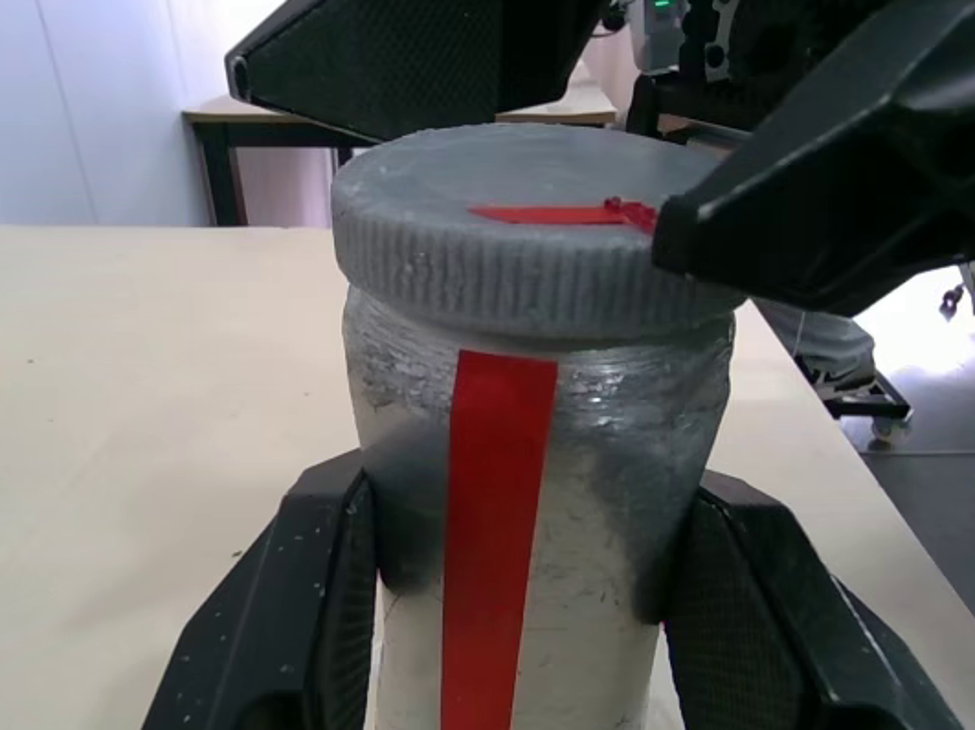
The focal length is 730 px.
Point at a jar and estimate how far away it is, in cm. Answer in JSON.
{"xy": [531, 593], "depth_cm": 7.6}
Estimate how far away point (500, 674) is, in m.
0.082
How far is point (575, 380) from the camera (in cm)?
6.5
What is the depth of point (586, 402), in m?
0.066
